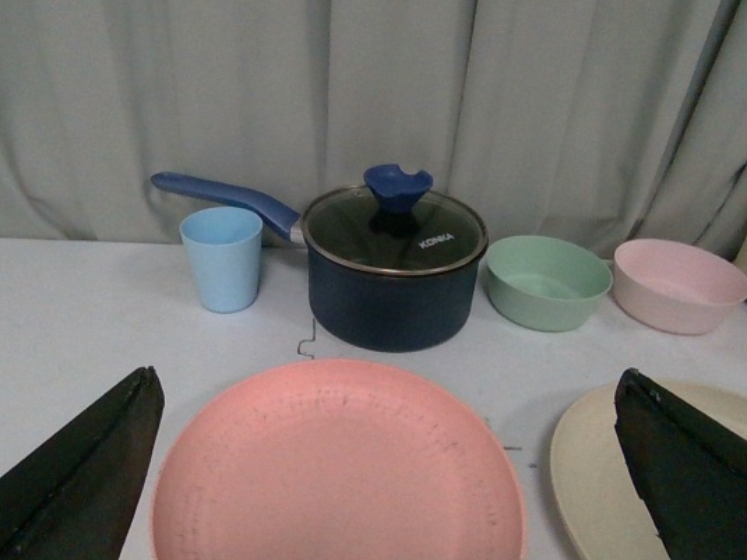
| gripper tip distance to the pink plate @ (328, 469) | 31.2 centimetres. |
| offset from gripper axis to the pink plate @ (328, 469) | 0.7 centimetres left, 25.3 centimetres down. |
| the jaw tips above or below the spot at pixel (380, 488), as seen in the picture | Above. |
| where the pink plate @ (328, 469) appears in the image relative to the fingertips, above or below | Below. |
